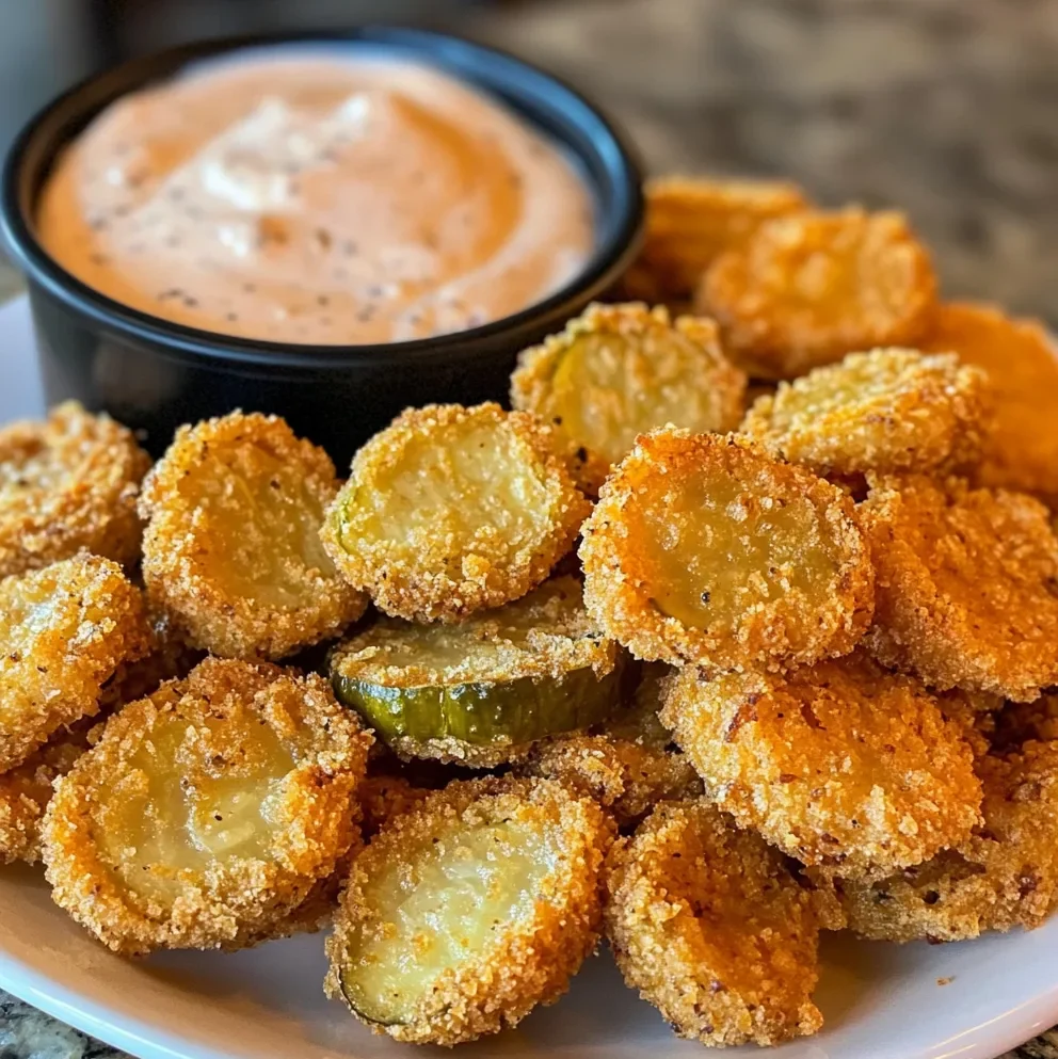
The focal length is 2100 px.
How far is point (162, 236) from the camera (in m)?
0.301
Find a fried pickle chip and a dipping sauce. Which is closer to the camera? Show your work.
Fried pickle chip: at (207, 812), depth ≈ 23.6 cm
Dipping sauce: at (315, 202), depth ≈ 30.5 cm
Comparison: 23.6 < 30.5
Closer to the camera: fried pickle chip
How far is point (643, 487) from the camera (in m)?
0.240
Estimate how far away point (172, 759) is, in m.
0.240
